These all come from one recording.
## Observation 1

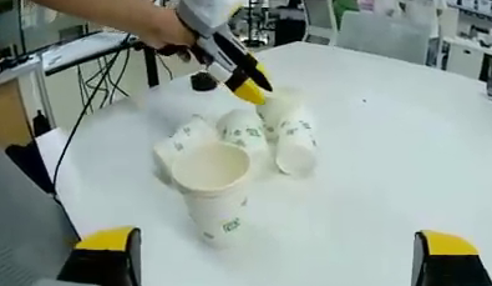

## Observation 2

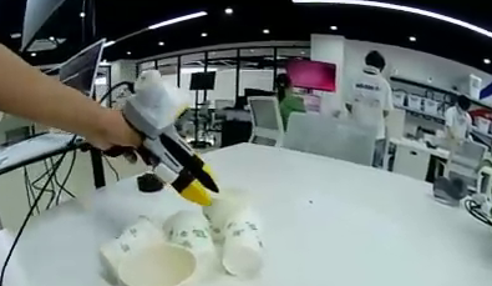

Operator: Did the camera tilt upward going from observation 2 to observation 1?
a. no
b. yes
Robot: a
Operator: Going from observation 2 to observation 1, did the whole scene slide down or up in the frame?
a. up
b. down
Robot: a
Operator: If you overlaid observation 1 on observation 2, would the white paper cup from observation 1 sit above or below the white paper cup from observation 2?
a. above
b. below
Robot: a
